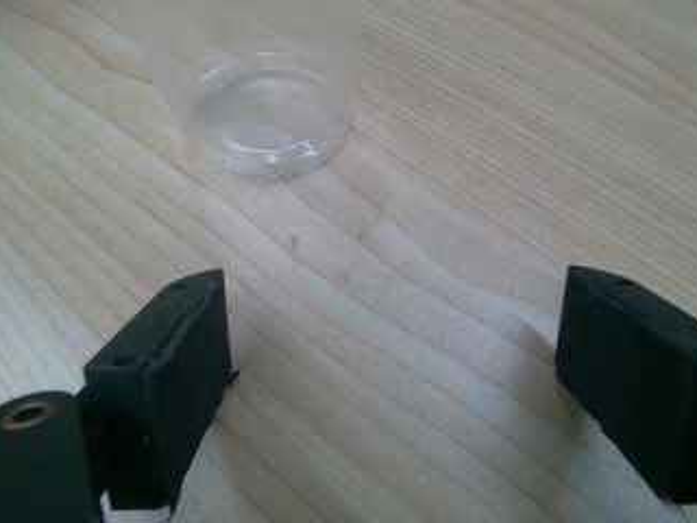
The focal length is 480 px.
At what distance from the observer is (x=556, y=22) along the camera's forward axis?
16.4 cm

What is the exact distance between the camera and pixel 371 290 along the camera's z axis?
0.366 feet

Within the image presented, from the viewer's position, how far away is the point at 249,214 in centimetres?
12.3

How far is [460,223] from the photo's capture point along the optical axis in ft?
0.397

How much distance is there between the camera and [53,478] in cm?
4.7

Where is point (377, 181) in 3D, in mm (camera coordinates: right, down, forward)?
(8, -21, 128)

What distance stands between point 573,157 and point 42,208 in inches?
5.71

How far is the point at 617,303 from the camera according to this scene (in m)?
0.073

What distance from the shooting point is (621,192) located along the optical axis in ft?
0.413

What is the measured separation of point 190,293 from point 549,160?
104 mm

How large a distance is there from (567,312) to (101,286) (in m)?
0.102

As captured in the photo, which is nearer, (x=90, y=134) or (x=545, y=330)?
(x=545, y=330)

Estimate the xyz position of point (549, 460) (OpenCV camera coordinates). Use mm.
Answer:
(40, 39, 92)

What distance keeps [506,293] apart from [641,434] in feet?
0.154

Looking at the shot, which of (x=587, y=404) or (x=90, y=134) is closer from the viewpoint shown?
(x=587, y=404)

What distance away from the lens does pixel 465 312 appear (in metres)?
0.108

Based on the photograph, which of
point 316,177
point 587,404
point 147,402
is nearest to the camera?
point 147,402
